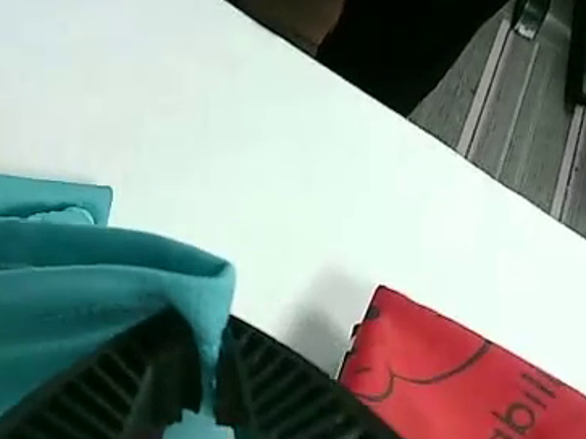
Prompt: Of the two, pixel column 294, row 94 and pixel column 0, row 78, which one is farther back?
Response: pixel column 294, row 94

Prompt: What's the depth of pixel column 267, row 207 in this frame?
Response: 0.393m

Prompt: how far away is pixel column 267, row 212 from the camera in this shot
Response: 0.392m

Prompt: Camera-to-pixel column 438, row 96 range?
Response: 1.485m

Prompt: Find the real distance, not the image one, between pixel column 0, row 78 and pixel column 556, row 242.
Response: 0.338m

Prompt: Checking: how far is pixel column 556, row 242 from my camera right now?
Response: 0.463m

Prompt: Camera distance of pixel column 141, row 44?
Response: 0.407m

